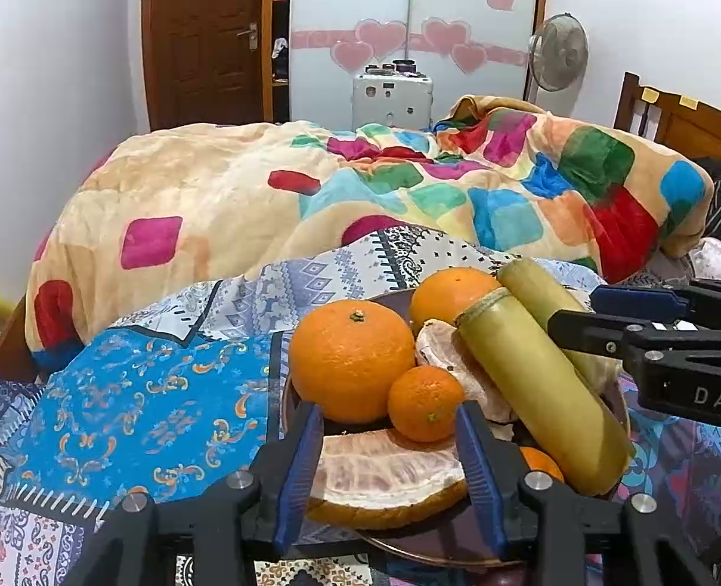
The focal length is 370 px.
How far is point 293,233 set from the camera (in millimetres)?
426

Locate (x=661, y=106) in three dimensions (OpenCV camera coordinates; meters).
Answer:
(1.181, -0.792, 0.955)

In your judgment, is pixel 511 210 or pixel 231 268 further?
pixel 511 210

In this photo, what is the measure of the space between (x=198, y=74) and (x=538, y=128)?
2284mm

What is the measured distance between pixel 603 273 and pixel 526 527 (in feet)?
1.837

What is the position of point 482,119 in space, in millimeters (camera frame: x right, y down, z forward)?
(332, -493, 908)

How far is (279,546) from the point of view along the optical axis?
62 mm

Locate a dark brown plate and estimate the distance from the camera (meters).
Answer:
(438, 557), 0.113 meters

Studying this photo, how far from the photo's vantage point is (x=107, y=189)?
19.65 inches

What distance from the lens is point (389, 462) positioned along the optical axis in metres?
0.139

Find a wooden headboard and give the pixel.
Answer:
(682, 124)

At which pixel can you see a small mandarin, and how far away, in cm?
(426,403), 14.5 cm

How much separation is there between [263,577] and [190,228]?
1.394 ft

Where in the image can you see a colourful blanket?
[366,190]

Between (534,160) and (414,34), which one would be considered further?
(414,34)

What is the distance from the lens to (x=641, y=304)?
15.5cm

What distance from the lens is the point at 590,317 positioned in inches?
5.47

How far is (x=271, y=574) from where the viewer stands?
0.410 ft

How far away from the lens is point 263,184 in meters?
0.513

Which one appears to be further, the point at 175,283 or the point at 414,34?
the point at 414,34

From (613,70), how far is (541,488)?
1.940 m
